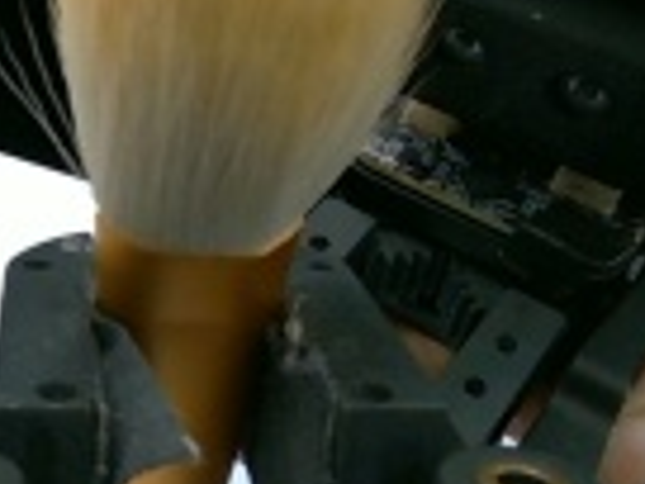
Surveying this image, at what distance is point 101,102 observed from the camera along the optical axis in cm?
7.6

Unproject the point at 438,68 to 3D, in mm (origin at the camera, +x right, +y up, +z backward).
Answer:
(18, 28, -177)

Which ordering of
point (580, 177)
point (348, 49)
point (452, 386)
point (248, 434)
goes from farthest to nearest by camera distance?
point (580, 177), point (452, 386), point (248, 434), point (348, 49)

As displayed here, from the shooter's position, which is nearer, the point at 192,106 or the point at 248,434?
the point at 192,106

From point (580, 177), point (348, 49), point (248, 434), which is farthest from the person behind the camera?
point (580, 177)

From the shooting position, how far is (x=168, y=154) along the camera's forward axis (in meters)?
0.078

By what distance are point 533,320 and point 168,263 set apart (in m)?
0.089

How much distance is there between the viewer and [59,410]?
0.072 m

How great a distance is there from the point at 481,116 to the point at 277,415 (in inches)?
3.91

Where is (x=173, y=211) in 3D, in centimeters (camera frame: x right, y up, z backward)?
(-1.2, 0.2, -8.2)

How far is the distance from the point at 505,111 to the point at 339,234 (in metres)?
0.033

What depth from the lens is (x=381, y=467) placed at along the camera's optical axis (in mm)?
79

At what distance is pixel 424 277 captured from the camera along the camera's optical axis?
18.1 centimetres

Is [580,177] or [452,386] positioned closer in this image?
[452,386]

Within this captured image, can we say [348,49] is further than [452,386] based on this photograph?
No

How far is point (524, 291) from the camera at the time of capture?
0.171 meters

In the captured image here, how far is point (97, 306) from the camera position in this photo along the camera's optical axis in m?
0.091

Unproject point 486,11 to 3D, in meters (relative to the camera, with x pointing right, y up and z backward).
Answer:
(0.023, 0.034, -0.163)

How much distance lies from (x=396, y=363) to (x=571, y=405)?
76 mm

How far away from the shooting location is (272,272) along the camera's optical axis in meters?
0.091

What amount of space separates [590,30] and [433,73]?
0.028m

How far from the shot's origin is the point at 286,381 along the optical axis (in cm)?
9.0
